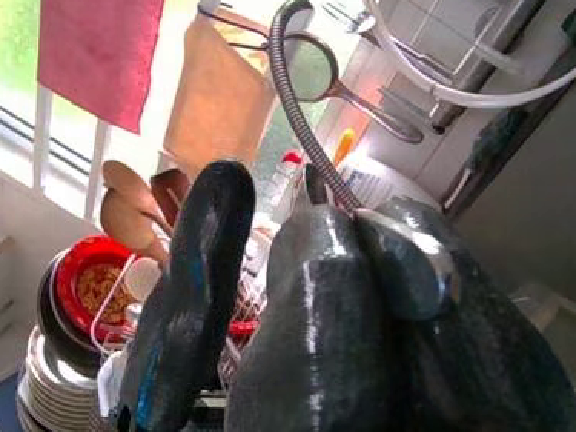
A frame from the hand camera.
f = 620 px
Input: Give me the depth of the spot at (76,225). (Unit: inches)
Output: about 40.6 inches
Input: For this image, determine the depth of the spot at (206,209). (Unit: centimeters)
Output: about 15.7 centimeters
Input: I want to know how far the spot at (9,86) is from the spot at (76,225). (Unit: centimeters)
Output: about 23.4 centimeters
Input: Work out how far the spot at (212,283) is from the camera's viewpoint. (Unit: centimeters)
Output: about 15.6 centimeters
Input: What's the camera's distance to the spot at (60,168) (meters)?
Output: about 1.015 meters
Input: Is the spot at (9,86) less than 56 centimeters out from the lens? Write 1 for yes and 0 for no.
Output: 0
